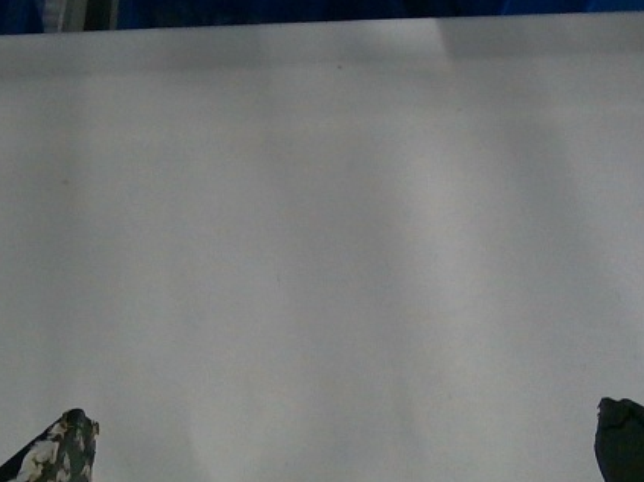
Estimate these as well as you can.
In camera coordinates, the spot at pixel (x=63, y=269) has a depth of 10.7 in.
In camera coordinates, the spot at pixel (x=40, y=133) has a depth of 12.1 in.
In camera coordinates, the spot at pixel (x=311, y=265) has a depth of 11.2 in.
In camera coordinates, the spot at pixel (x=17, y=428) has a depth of 9.3 in.
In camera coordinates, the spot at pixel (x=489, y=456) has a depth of 9.8 in.
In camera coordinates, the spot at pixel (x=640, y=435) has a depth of 3.5 in.
